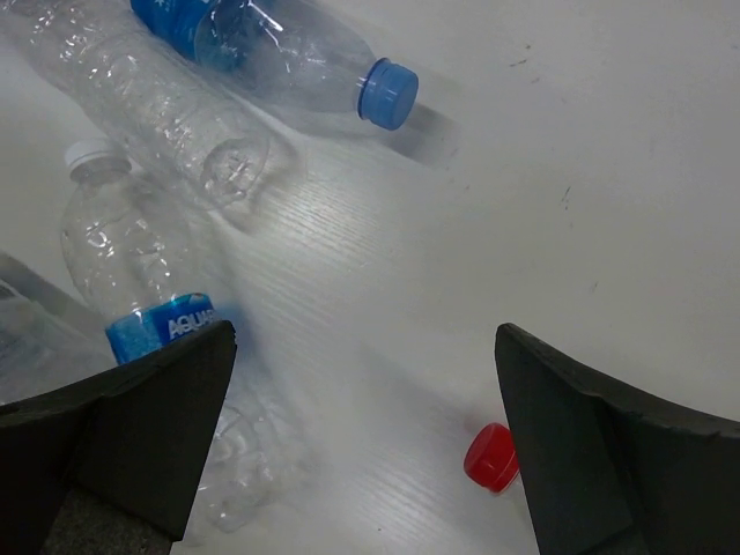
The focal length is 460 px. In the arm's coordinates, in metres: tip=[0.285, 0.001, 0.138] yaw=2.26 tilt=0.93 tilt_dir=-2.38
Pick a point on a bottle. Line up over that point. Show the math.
Bottle: at (281, 52)
Going straight down, the gripper lands at: (391, 318)
Error right in the image ≈ -0.062 m
Error up in the image ≈ 0.154 m
Image right, in the arm's axes = (cos(yaw), sin(yaw)) = (cos(2.26), sin(2.26)) = (-0.636, 0.772)
Image up, in the arm's axes = (-sin(yaw), cos(yaw)) = (-0.772, -0.636)
Move = error right × image right + error up × image up = -0.062 × (-0.636, 0.772) + 0.154 × (-0.772, -0.636) = (-0.079, -0.146) m
New position = tip + move = (0.285, 0.001) + (-0.079, -0.146) = (0.206, -0.145) m
Length of the move = √((-0.079)² + (-0.146)²) = 0.166 m
Already lined up (within 0.02 m)? 0.166 ≥ 0.02, so no
